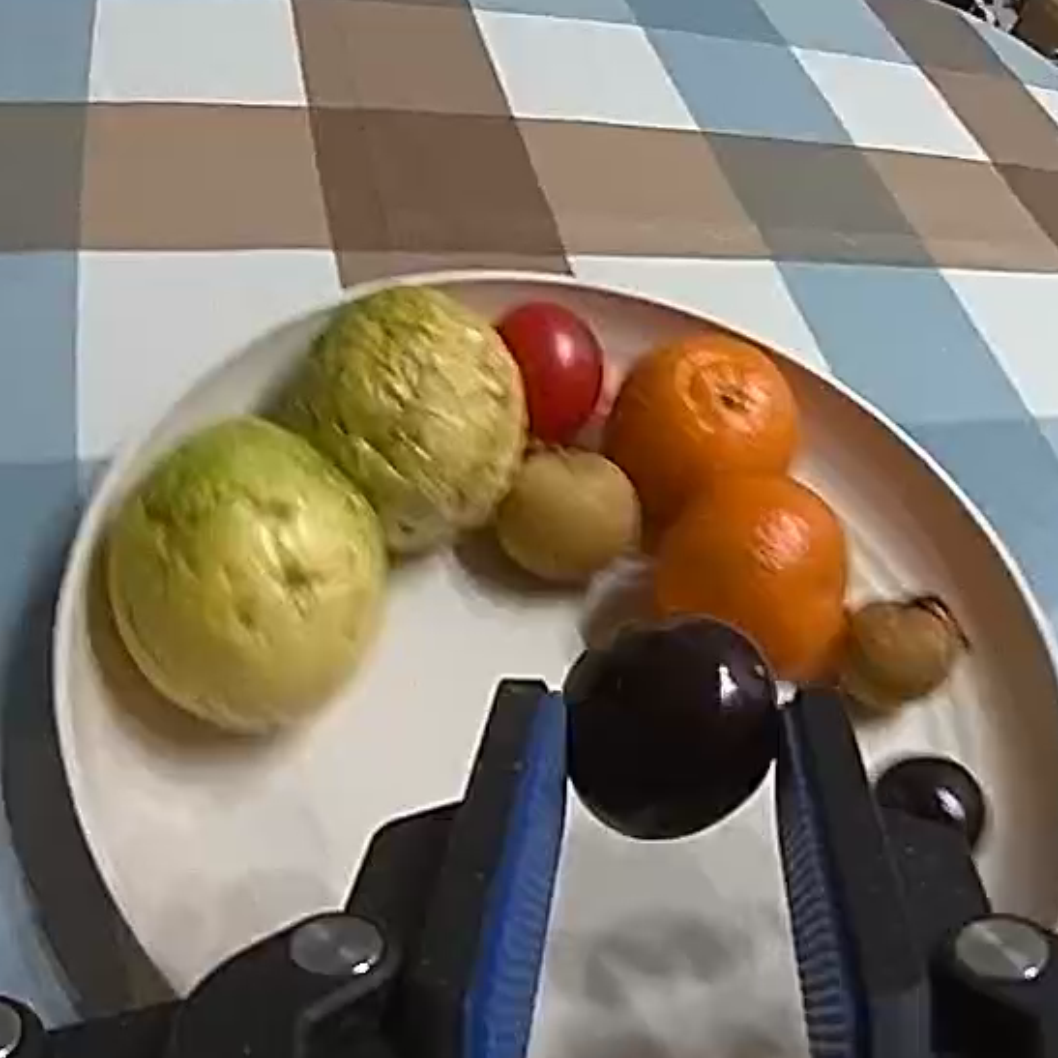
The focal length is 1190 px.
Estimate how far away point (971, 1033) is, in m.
0.07
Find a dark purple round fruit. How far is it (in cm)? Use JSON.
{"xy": [674, 710], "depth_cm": 14.3}
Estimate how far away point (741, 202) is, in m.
0.43
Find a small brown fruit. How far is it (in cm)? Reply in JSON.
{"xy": [898, 658], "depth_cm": 27.7}
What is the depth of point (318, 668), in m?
0.21
